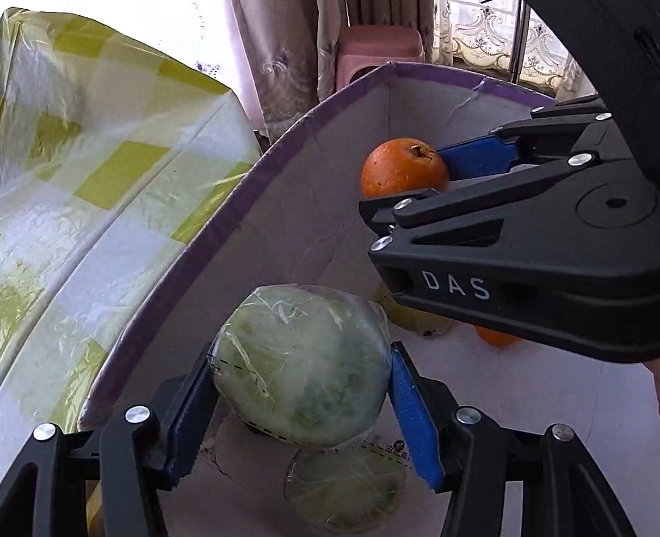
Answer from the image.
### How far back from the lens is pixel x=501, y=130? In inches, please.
5.0 inches.

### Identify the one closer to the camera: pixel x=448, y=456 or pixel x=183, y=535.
Pixel x=448, y=456.

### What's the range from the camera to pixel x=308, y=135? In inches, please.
7.1 inches.

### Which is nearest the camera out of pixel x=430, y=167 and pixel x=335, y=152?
Pixel x=430, y=167.

